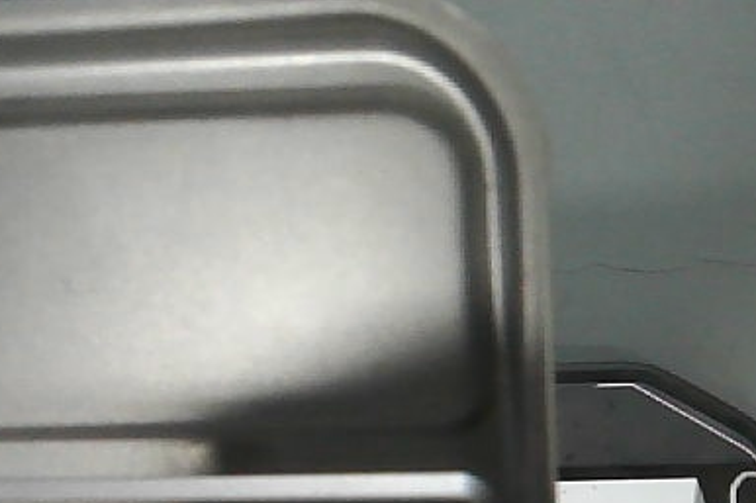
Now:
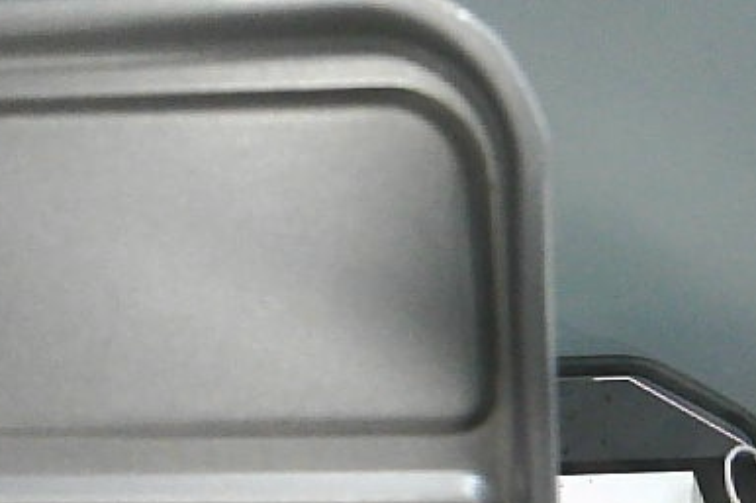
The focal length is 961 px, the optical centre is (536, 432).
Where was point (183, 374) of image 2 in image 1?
[182, 373]
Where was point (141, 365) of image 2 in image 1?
[142, 363]
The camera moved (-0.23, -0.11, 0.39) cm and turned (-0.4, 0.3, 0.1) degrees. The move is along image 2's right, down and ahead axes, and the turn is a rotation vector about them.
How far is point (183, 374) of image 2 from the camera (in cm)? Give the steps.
Same point in image 1: (182, 373)
Lens distortion: small
Without the rotation = (182, 373) rotated by (0.4, -0.3, -0.1) degrees = (176, 367)
Shift in x = 176 - 183 = -7 px, too small to triangulate
Estimated depth ≈ 11.2 cm
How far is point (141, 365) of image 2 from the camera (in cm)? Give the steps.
Same point in image 1: (142, 363)
Lens distortion: small
Without the rotation = (142, 363) rotated by (0.4, -0.3, -0.1) degrees = (136, 357)
Shift in y = 357 - 365 = -8 px, too small to triangulate
Estimated depth ≈ 11.2 cm
